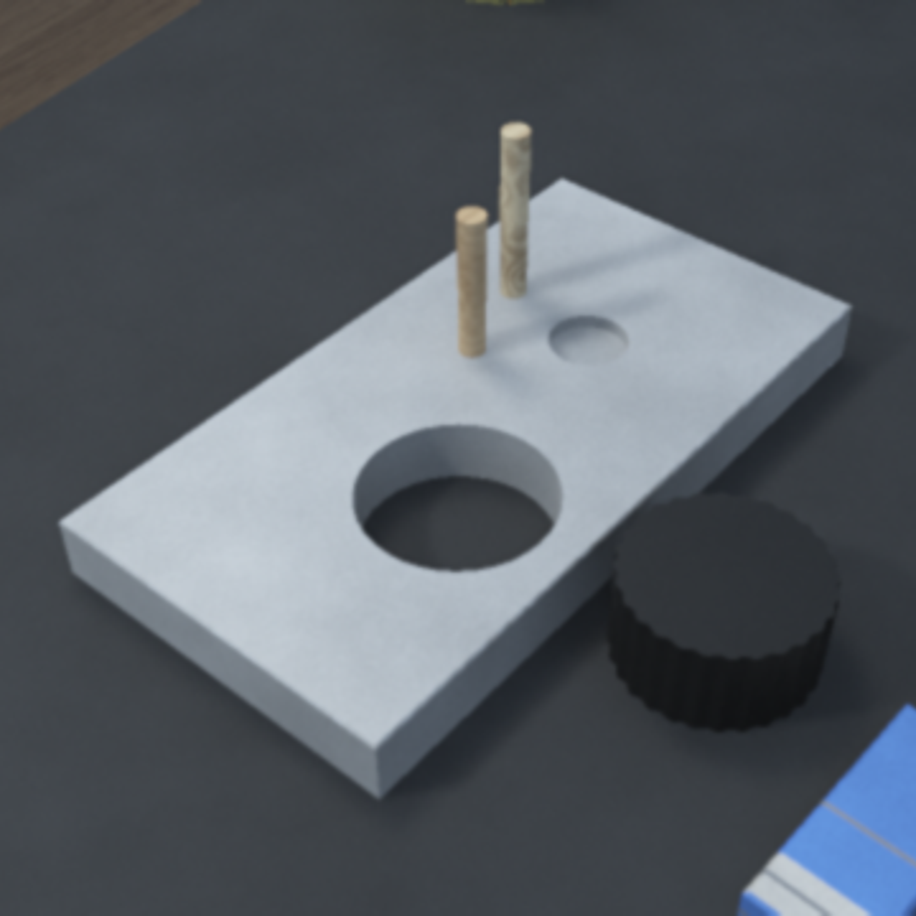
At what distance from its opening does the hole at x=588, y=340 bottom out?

3 millimetres

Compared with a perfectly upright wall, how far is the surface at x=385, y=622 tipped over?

90 deg

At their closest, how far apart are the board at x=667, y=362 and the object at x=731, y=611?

5 millimetres

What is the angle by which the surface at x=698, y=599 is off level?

0 deg

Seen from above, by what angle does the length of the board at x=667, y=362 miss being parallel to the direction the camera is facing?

41 deg

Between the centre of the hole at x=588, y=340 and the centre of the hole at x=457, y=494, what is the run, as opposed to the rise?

59 millimetres

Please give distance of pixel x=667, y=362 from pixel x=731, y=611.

80 millimetres

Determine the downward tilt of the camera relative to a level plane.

43 deg

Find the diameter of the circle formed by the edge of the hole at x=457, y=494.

43 millimetres

